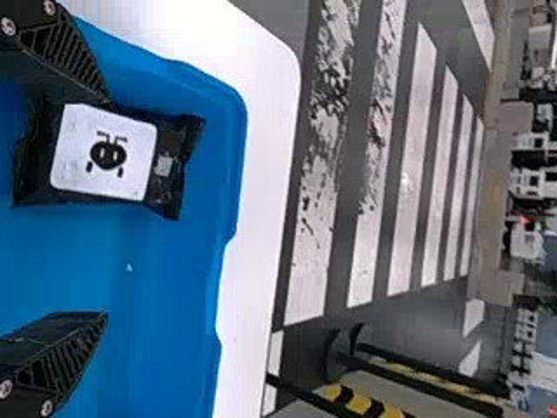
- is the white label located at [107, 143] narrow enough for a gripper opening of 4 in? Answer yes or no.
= yes
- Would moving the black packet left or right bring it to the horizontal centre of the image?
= right
